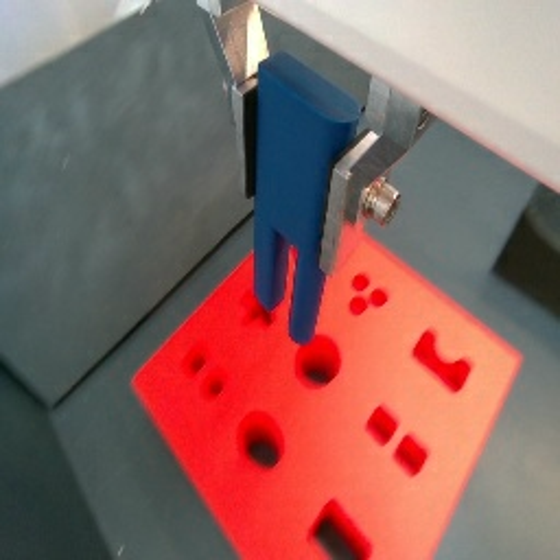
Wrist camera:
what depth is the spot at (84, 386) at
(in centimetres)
34.2 cm.
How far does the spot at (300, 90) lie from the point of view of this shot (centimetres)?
11.1 cm.
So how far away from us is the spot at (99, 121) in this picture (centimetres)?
34.5 cm.
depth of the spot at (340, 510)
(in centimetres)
23.8 cm.
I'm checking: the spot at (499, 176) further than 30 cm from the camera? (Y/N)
Y.
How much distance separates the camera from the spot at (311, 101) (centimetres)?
10.9 cm.
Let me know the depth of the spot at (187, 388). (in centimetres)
28.1 cm.
